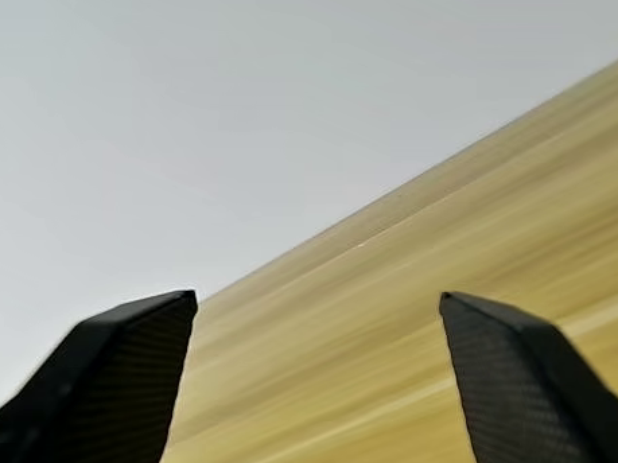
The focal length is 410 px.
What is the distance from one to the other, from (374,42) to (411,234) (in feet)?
0.667

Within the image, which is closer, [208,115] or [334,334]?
[334,334]

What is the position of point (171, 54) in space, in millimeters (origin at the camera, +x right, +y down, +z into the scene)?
(-150, -193, 458)

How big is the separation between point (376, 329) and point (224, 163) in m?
0.279

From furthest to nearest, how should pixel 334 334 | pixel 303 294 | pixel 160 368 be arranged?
pixel 303 294, pixel 334 334, pixel 160 368

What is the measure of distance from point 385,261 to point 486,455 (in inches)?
13.28

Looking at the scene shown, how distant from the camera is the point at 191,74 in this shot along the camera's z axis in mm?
463

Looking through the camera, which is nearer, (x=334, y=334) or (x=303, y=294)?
(x=334, y=334)

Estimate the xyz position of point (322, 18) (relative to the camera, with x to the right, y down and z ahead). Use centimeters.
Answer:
(1.4, -21.8, 43.1)

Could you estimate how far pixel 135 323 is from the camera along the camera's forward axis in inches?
2.80

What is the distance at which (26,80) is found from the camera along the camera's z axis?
0.482 meters

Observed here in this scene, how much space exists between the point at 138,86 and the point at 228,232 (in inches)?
7.64

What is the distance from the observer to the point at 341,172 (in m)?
0.487

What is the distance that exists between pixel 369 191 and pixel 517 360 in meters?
0.440

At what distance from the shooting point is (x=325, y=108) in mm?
460

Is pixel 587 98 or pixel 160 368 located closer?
pixel 160 368

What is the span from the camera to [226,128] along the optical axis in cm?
47.8

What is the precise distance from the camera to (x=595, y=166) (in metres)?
0.340

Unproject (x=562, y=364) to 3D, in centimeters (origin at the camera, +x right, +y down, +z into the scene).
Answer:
(3.8, 2.0, 6.1)

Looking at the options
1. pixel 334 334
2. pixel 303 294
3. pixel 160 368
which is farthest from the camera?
pixel 303 294

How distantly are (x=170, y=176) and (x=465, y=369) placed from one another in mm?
473

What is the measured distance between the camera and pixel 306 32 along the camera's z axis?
43.7 cm

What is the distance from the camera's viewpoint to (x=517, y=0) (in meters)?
0.414
